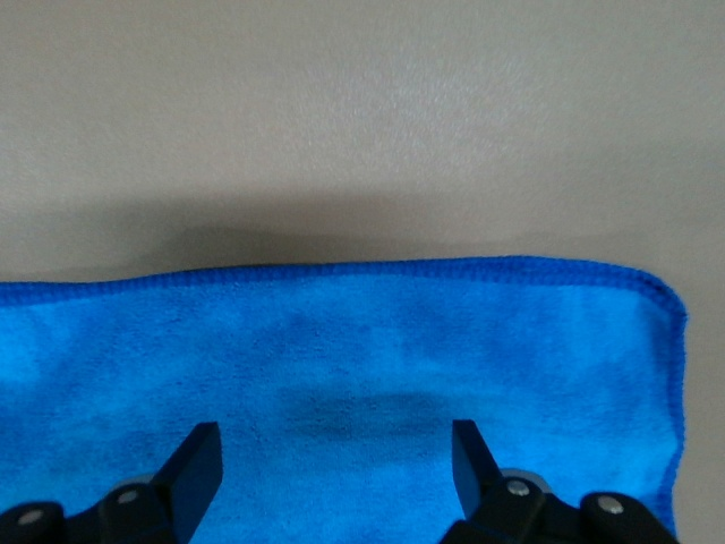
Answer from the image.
[request] The spot at [265, 158] closer than 70 millimeters to the lens?
[reply] No.
[request] I'd like to know the distance between the spot at [323, 282] and the spot at [133, 330].
[reply] 74 millimeters.
[request] Please tell me the depth of the spot at [599, 302] as seen from the camera.
[reply] 165 millimeters.
[request] How far back from the lens is the spot at [347, 368]?
[reply] 169 millimeters.
[request] How far into the scene is the spot at [323, 282], counting from the camera?
[reply] 161 millimeters.
